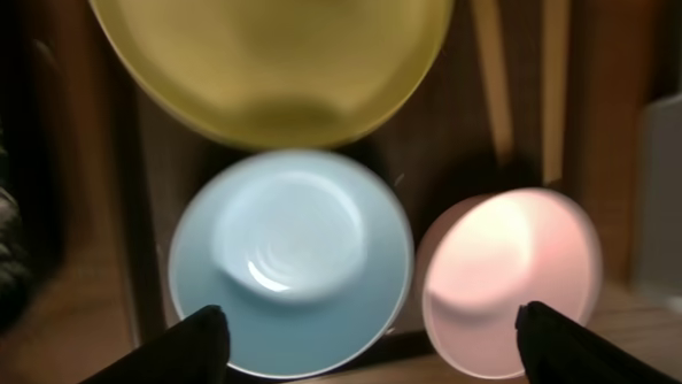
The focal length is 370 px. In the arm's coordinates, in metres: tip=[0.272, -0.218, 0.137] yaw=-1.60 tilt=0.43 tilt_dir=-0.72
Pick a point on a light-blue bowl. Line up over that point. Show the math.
Light-blue bowl: pixel (292, 247)
Where the gripper would land: (303, 219)
Gap right in the image ≈ -0.008 m
Gap up in the image ≈ -0.017 m
Image right, in the arm's axes = (cos(yaw), sin(yaw)) = (cos(-1.60), sin(-1.60)) = (-0.029, -1.000)
Image up, in the arm's axes = (-sin(yaw), cos(yaw)) = (1.000, -0.029)
Move = gap right × image right + gap up × image up = -0.008 × (-0.029, -1.000) + (-0.017) × (1.000, -0.029) = (-0.017, 0.008) m
Target = tip + move = (0.272, -0.218) + (-0.017, 0.008) = (0.255, -0.210) m
Distance to move = √((-0.017)² + 0.008²) = 0.019 m
Lined up to begin with (within 0.02 m)? 0.019 < 0.02, so yes
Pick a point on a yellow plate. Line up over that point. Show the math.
Yellow plate: pixel (284, 64)
Where the gripper would land: (303, 219)
Gap right in the image ≈ -0.011 m
Gap up in the image ≈ 0.091 m
Image right, in the arm's axes = (cos(yaw), sin(yaw)) = (cos(-1.60), sin(-1.60)) = (-0.029, -1.000)
Image up, in the arm's axes = (-sin(yaw), cos(yaw)) = (1.000, -0.029)
Move = gap right × image right + gap up × image up = -0.011 × (-0.029, -1.000) + 0.091 × (1.000, -0.029) = (0.091, 0.008) m
Target = tip + move = (0.272, -0.218) + (0.091, 0.008) = (0.363, -0.210) m
Distance to move = √(0.091² + 0.008²) = 0.091 m
Lined up to begin with (within 0.02 m)? 0.091 ≥ 0.02, so no
